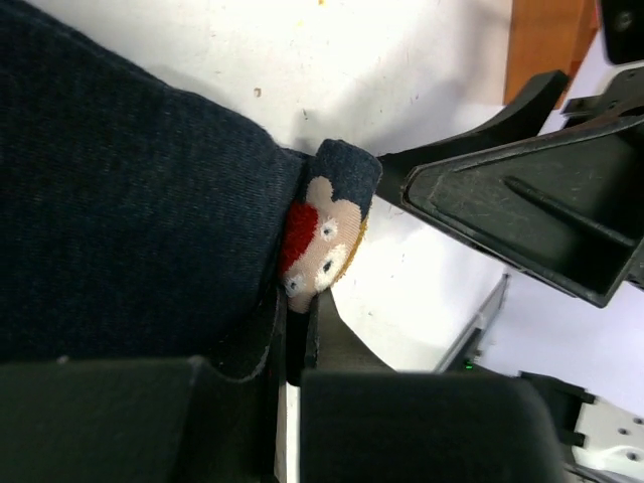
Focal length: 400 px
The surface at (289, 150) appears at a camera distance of 13.9 centimetres.
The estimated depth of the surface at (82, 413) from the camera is 3.1 centimetres.
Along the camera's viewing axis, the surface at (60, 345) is 9.2 centimetres out.
